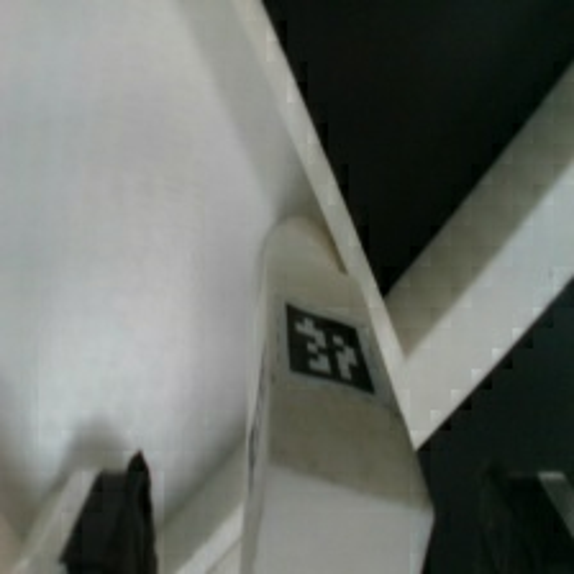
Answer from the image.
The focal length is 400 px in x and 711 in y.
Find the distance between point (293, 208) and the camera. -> around 15.5 centimetres
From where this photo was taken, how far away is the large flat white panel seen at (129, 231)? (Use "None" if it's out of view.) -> around 15.2 centimetres
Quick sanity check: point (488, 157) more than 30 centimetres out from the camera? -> no
